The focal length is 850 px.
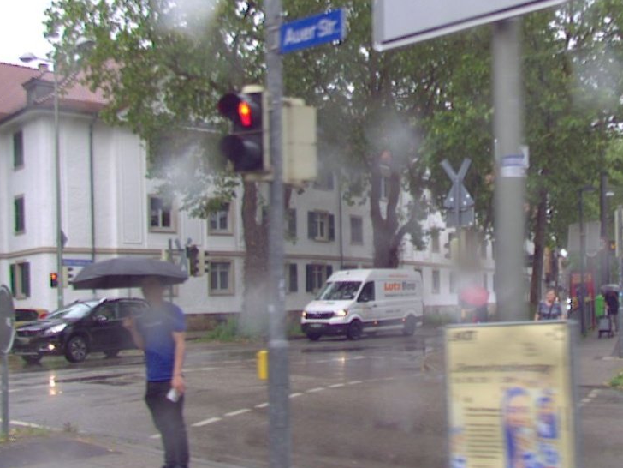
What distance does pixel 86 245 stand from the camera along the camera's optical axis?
132ft

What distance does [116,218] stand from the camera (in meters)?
40.9

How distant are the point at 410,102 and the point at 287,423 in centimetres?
586

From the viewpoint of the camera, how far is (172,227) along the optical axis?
42547mm

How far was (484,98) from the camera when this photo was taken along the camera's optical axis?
4.21 m

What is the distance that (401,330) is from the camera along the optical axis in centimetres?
3227

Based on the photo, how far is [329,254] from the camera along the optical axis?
165 feet

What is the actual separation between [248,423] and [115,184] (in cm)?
3274

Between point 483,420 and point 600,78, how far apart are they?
637 centimetres

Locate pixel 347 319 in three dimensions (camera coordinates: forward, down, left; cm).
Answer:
(2971, 288, -133)

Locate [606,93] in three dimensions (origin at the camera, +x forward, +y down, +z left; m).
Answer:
(3.80, -0.62, -1.34)

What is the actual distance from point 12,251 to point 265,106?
39092mm

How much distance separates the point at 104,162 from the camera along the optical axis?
41.2 metres

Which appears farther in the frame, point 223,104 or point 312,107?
point 312,107

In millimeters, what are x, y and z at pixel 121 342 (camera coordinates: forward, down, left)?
(6946, 839, 1481)

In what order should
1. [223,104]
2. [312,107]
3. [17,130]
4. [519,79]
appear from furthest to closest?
[17,130] > [312,107] > [223,104] > [519,79]

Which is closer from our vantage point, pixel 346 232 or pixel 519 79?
pixel 519 79

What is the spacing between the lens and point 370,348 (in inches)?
1203

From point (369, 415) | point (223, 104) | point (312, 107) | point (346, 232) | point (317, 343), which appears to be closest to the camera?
point (223, 104)

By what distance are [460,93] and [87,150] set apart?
38.1 meters

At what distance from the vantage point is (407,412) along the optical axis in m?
10.2

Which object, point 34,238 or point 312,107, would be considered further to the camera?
point 34,238

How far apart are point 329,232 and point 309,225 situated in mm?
2048
